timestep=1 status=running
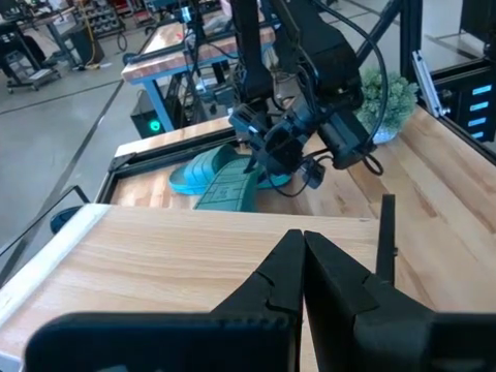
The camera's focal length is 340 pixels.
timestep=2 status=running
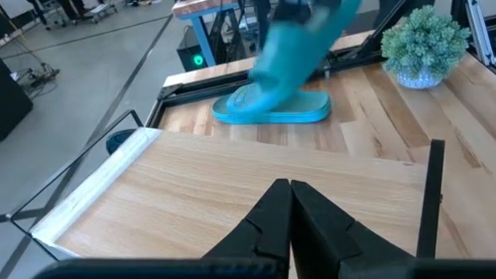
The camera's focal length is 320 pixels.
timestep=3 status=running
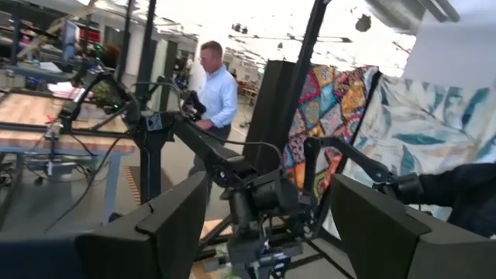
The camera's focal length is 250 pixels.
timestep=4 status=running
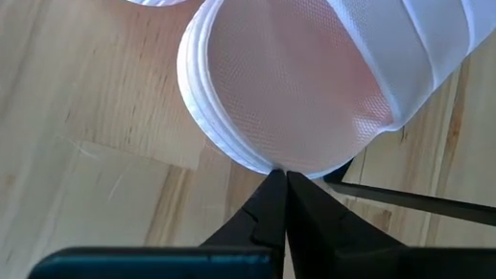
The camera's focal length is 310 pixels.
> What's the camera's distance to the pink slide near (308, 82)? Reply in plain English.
That's 12.5 cm.
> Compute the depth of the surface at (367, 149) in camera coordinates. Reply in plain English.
About 18.0 cm from the camera.
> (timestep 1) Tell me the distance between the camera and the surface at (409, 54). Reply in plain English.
69.2 cm.
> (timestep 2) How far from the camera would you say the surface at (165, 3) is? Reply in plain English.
Close to 557.8 cm.
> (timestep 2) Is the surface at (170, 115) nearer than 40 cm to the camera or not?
No
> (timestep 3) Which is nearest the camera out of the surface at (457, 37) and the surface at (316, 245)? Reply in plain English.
The surface at (316, 245), by the look of it.
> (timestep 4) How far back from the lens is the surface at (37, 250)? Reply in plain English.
It's 10.2 cm away.
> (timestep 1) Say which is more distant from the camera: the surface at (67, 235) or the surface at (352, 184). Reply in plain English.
The surface at (352, 184) is the more distant one.
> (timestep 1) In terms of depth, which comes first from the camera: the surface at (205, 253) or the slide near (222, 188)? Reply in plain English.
The surface at (205, 253).
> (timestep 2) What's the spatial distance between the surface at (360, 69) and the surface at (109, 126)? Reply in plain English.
They're about 250.7 cm apart.
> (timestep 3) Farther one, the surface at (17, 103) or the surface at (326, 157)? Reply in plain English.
The surface at (326, 157) is further.
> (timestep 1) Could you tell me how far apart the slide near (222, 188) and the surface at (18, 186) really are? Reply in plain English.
That's roughly 319.8 cm.
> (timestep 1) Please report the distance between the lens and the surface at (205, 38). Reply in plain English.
Estimated at 173.6 cm.
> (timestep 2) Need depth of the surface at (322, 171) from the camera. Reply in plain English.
Estimated at 32.6 cm.
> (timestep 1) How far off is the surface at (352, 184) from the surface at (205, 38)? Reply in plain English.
Close to 143.5 cm.
